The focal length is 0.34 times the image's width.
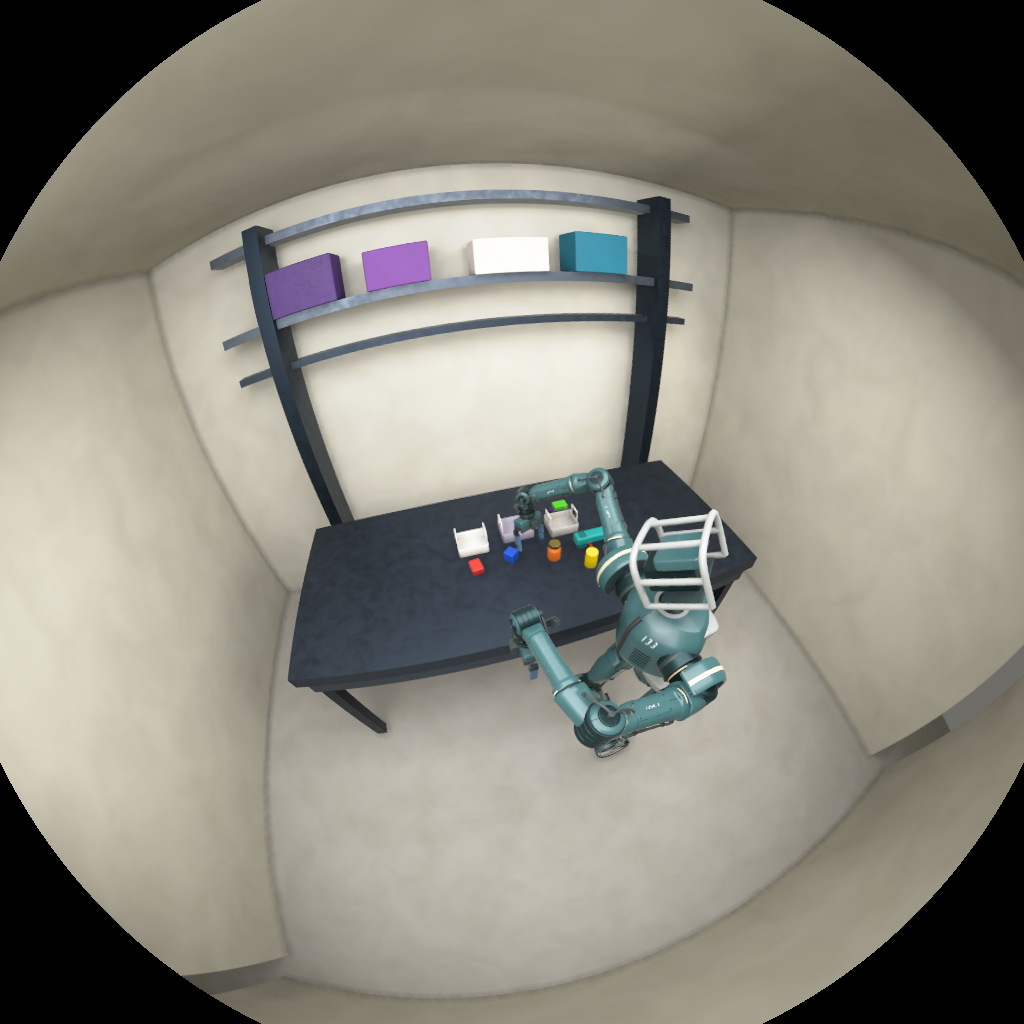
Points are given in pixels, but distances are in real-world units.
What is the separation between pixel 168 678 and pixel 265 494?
1.360 m

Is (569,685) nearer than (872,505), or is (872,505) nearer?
(569,685)

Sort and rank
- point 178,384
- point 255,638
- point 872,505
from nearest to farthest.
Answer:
point 872,505, point 178,384, point 255,638

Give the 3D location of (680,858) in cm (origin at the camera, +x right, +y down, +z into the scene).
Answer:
(85.0, 174.8, 93.8)

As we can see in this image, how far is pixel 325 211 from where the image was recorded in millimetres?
1055

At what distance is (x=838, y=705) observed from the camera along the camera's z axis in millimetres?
1318

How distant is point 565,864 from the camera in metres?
1.026

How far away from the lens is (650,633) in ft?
2.561

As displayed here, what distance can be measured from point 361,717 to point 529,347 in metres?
2.223

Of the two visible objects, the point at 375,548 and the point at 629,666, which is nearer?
the point at 629,666

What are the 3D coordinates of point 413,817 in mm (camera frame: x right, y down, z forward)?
(-515, 1596, 1240)

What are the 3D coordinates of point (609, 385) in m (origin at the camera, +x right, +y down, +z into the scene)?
(0.644, -0.836, 2.105)

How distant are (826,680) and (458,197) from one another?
11.838 feet

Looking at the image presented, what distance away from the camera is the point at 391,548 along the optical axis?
1.623 meters

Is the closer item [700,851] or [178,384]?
[700,851]

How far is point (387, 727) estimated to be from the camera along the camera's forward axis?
1656 mm

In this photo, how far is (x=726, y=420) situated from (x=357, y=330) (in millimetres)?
2613

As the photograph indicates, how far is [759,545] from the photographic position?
7.065 feet

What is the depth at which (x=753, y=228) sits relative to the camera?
130.2 cm

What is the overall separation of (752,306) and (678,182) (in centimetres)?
97.3

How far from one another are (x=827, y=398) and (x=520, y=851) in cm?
295.6

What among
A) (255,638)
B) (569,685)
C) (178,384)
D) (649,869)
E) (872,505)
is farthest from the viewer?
(255,638)

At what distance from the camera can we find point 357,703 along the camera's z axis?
1.396 meters
